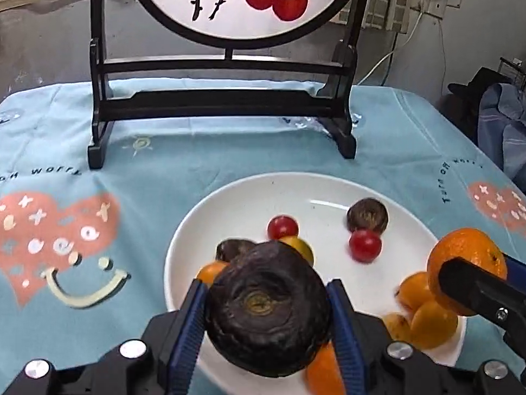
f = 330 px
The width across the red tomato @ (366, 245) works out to 3.1 cm.
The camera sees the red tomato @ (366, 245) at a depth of 29.6 cm.
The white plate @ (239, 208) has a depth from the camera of 32.2 cm.
